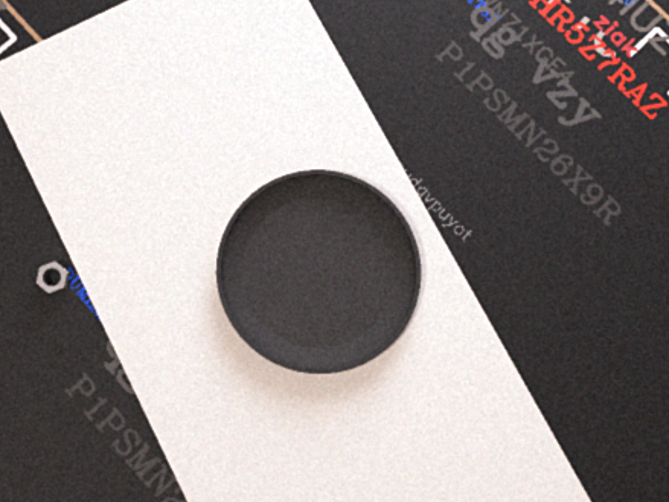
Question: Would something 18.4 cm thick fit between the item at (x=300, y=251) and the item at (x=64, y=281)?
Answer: Nope

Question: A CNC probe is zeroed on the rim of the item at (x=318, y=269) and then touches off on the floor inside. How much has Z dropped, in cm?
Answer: ~1.2 cm

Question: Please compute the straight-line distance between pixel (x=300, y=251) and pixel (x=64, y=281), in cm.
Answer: ~16.4 cm

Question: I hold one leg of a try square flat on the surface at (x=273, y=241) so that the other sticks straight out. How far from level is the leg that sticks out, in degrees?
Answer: ~90°

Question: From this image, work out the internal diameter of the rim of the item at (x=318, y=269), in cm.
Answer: ~13.4 cm

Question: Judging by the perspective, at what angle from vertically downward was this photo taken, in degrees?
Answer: ~10°

